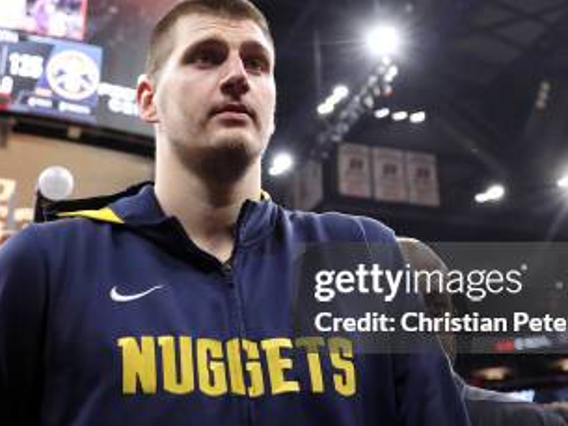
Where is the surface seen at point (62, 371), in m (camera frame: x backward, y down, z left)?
(-1.58, 0.31, 0.43)

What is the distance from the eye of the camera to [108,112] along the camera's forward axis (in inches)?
294

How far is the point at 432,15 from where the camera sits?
1055cm

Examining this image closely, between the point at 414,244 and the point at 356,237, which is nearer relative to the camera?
the point at 356,237

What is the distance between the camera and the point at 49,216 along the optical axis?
1881mm

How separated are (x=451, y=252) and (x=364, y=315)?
469 mm

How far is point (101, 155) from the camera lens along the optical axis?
26.8 ft

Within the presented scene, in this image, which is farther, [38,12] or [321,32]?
[321,32]

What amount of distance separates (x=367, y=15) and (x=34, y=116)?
698cm

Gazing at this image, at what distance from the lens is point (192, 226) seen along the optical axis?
189cm

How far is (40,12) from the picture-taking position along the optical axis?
25.1 ft

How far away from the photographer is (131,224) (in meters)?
1.82

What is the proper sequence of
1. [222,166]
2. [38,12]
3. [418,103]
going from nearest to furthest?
[222,166]
[38,12]
[418,103]

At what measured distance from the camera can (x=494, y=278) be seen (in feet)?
6.70

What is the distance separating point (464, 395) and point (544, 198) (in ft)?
38.1

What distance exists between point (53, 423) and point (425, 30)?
9.86 m

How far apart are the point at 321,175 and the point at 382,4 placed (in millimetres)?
2834

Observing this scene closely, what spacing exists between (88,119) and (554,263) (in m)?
5.77

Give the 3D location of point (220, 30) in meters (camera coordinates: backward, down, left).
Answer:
(-1.99, -0.45, 0.16)

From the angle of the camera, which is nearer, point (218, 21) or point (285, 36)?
point (218, 21)

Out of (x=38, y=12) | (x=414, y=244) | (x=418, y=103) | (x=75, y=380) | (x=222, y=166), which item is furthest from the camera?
(x=418, y=103)

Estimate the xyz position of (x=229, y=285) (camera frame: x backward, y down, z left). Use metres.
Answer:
(-1.74, 0.15, 0.12)

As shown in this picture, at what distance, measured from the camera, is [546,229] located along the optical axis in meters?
15.0
